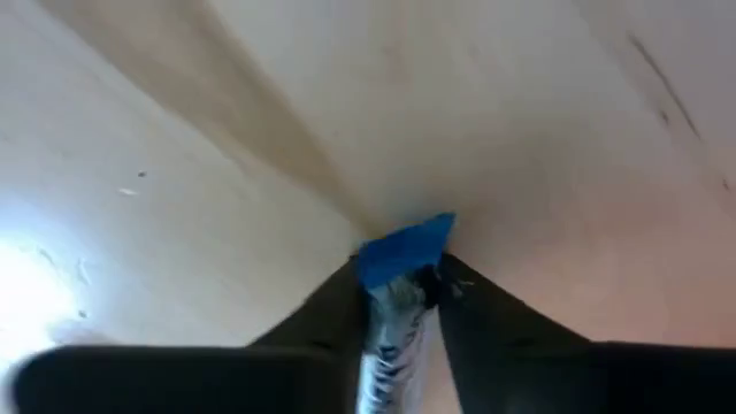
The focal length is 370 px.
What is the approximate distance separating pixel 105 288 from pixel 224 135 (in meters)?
0.062

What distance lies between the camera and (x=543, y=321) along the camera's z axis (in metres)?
0.066

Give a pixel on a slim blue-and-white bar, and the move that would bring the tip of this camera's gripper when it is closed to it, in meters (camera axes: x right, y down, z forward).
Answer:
(401, 248), offset (-0.002, -0.009, -0.017)

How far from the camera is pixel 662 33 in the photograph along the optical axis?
7.5 centimetres

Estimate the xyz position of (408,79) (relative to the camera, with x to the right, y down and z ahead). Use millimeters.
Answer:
(8, -28, 80)

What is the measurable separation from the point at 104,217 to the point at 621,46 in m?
0.128

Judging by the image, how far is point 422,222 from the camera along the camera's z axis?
0.094 meters

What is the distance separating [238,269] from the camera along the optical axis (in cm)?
10.2

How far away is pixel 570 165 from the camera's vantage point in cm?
8.7

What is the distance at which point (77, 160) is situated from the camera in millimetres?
90

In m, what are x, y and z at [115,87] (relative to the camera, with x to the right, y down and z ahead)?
(-0.057, -0.027, 0.082)

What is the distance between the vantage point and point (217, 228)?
9.7 cm

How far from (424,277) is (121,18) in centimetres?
8.8

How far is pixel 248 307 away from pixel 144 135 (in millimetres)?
54

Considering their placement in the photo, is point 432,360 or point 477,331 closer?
point 477,331

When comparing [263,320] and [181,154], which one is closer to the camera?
[181,154]

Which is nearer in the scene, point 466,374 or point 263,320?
point 466,374

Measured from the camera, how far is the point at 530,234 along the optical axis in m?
0.095
